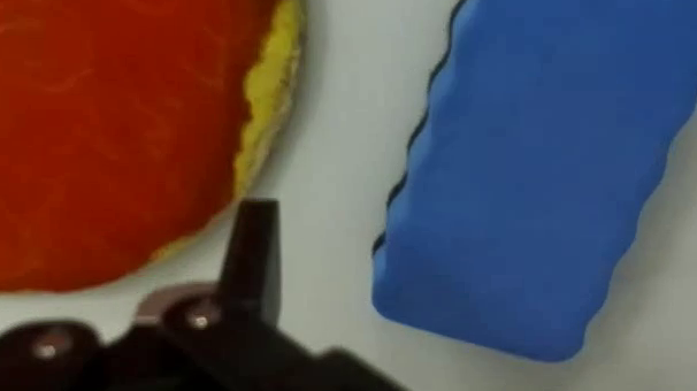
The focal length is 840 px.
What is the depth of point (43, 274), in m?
0.212
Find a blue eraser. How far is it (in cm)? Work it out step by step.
Position in the image: (594, 17)
Edges: (432, 78), (665, 158)
Size in the image = √((665 - 432)² + (158 - 78)²) = 246 px
Actual size ≈ 5.5 cm
Depth = focal length × actual size / size in the image = 840 × 5.5 / 246 = 18.8 cm
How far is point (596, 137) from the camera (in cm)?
18.6
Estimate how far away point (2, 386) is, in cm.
9.9
